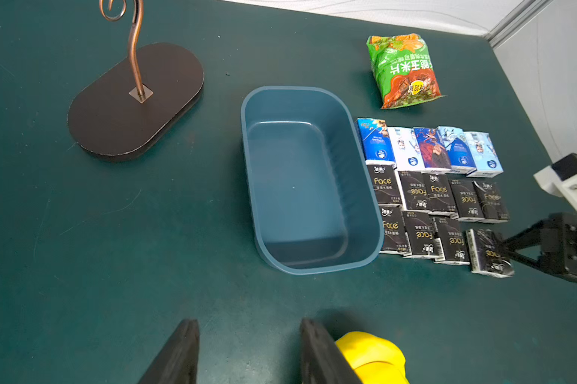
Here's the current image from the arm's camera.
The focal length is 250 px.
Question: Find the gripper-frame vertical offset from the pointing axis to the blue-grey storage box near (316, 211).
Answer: Down: 9.9cm

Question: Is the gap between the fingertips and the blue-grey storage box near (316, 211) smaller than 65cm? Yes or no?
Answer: Yes

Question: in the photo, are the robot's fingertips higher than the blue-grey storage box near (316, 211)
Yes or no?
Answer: No

